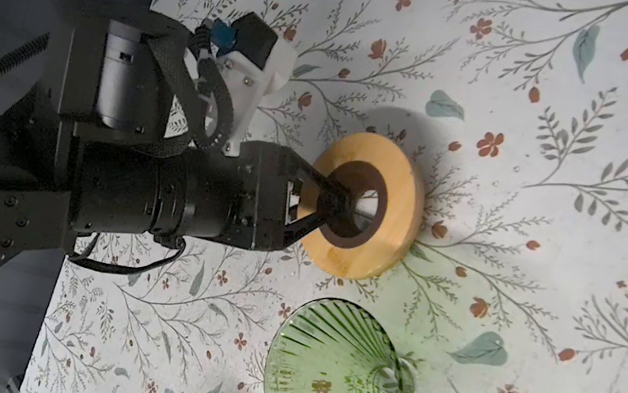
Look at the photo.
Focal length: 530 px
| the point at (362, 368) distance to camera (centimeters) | 37.2 |
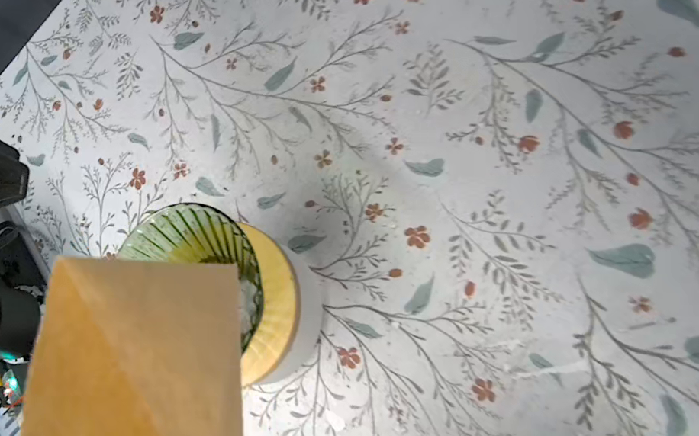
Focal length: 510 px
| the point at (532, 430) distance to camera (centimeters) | 35.9 |
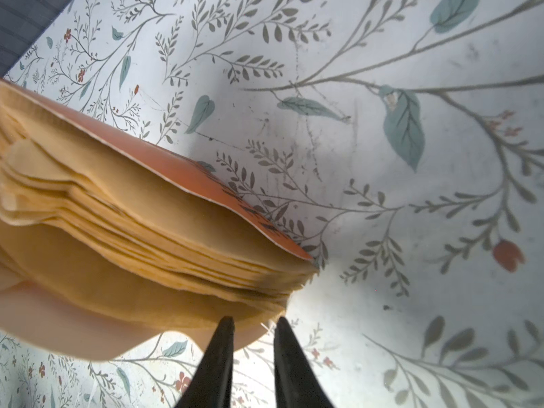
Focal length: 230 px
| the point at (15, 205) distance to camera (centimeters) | 6.3 |
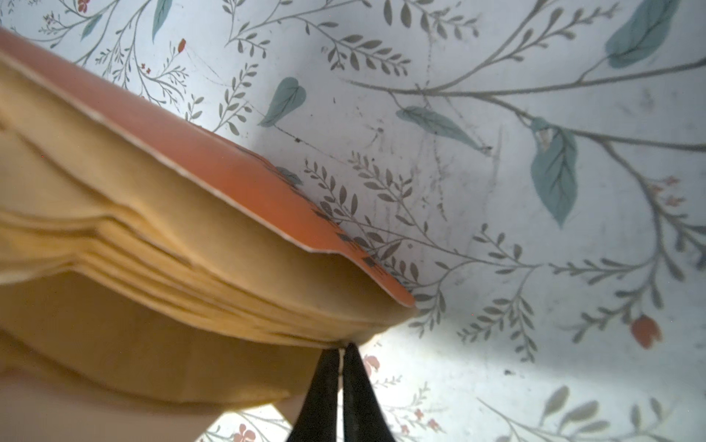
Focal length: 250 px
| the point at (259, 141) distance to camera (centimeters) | 14.3 |
